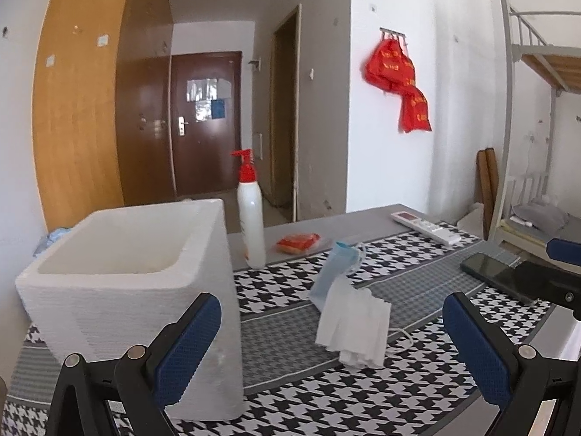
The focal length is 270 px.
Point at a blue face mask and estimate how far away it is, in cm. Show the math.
Location: (344, 258)
Endpoints: (315, 306), (352, 246)
Size in pixels = sqrt((352 - 315)^2 + (306 - 246)^2) = 70 px
True size: about 9.6 cm
Depth = focal length * true size / size in pixels = 270 * 9.6 / 70 = 37.0 cm
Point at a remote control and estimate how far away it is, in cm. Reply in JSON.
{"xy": [441, 234], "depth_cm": 54.6}
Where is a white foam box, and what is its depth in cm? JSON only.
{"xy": [124, 275], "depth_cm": 12.8}
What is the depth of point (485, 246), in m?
0.525
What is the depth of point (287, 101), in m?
2.641
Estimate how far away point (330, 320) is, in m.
0.299
